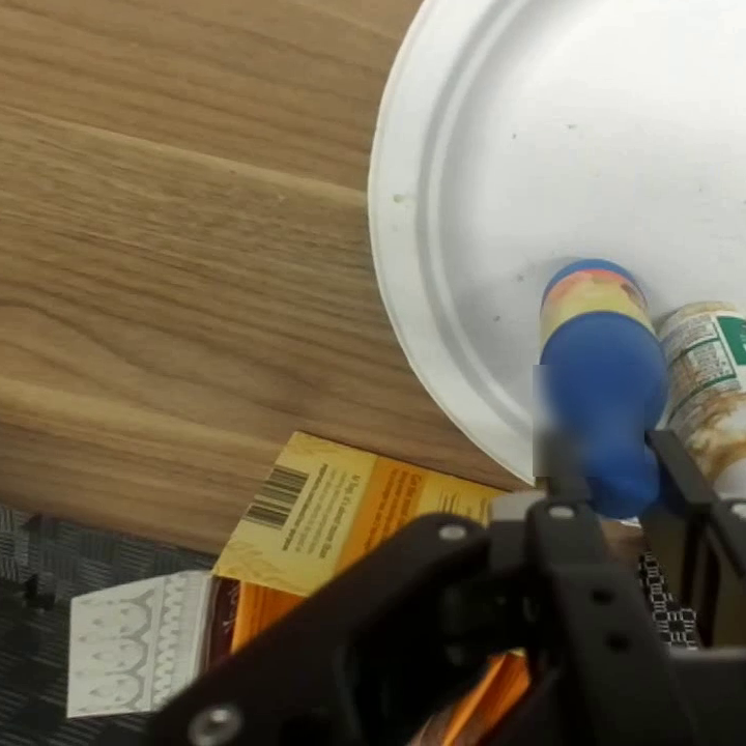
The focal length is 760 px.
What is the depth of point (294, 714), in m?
0.084
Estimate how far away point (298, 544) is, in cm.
24.0
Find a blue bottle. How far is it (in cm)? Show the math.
Location: (605, 369)
Edges: (544, 395), (667, 382)
Size in pixels = sqrt((667 - 544)**2 + (395 - 382)**2) = 124 px
Actual size ~ 3.0 cm
Distance = focal length * actual size / size in pixels = 760 * 3.0 / 124 = 18.4 cm
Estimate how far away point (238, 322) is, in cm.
27.6
